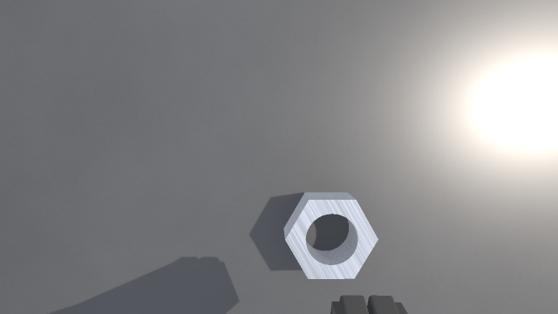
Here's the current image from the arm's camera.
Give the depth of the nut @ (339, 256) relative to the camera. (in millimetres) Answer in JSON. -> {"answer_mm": 123}
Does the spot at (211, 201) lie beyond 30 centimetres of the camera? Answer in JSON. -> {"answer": false}
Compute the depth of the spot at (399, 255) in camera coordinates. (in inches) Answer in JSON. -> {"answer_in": 5.2}
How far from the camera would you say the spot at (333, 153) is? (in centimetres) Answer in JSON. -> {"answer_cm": 12.9}
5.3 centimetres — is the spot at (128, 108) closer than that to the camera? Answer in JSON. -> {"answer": false}
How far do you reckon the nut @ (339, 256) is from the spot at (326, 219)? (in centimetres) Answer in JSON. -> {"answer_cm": 1.4}
